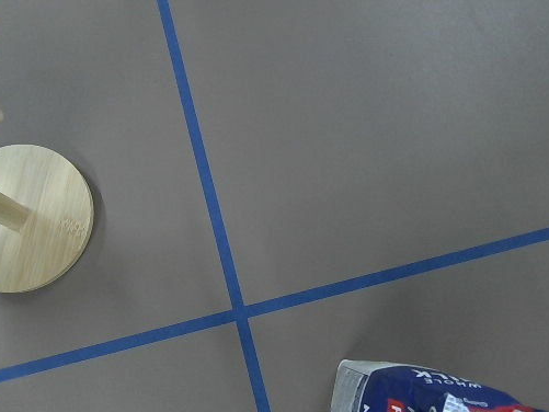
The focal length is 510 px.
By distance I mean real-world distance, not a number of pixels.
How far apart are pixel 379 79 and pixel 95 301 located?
0.32 metres

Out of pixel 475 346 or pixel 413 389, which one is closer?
pixel 413 389

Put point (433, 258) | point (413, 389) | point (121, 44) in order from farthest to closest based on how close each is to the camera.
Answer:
point (121, 44), point (433, 258), point (413, 389)

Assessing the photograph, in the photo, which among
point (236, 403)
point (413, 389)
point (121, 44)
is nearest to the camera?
point (413, 389)

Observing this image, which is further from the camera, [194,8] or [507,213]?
[194,8]

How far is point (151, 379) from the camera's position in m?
0.40

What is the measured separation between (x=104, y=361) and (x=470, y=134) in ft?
1.21

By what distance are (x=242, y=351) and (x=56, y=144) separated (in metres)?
0.24

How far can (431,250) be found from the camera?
43.5 cm

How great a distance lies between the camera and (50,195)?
423 mm

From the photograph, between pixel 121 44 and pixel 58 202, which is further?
pixel 121 44

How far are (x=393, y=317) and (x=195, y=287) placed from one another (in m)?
0.17

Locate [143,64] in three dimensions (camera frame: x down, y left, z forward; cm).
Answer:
(-13.0, 12.1, 46.9)

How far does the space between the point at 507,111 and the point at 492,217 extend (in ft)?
0.33

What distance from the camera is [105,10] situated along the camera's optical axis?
482 millimetres

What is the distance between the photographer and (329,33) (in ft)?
1.59

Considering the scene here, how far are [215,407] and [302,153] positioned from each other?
22.5 cm

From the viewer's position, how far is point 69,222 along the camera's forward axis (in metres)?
0.42

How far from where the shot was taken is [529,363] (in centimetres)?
41.5

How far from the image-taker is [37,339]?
15.92 inches

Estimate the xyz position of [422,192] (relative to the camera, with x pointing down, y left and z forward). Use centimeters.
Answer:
(-1.2, -12.7, 44.8)

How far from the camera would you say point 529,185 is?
45.3 centimetres

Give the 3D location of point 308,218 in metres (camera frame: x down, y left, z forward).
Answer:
(0.011, -0.029, 0.438)
